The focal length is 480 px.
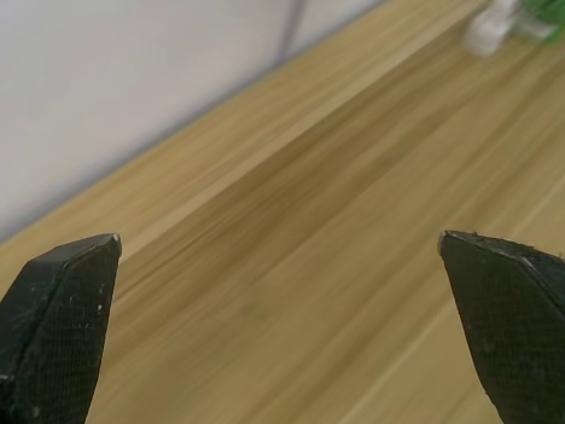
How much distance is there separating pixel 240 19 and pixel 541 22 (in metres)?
0.245

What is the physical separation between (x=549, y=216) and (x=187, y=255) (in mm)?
226

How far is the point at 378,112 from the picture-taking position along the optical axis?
1.118 feet

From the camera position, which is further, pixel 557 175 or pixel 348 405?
pixel 557 175

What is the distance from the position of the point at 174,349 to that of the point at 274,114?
0.558 feet

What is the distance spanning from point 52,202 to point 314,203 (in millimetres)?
159

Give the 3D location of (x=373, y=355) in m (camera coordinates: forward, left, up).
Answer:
(0.254, -0.047, -0.075)

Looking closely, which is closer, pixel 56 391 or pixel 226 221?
pixel 56 391

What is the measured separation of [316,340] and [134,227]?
12.0 centimetres

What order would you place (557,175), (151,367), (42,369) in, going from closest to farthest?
(42,369) < (151,367) < (557,175)

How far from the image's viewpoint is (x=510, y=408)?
0.269ft

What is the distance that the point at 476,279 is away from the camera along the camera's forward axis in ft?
0.309

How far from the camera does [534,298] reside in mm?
76

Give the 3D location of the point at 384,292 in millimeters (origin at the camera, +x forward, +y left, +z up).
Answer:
(272, -56, -45)

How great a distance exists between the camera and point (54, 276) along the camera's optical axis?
0.071m

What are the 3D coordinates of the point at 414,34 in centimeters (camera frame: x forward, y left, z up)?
(38.8, -10.4, 14.1)

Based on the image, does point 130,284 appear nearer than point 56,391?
No

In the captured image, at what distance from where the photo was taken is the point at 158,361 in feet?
0.781

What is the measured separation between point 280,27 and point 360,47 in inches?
2.87

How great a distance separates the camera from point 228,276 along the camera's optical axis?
0.872 feet

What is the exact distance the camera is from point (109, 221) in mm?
273

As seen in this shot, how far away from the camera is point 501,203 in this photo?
0.313 m

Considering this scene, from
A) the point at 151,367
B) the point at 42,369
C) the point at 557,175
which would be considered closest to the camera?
the point at 42,369
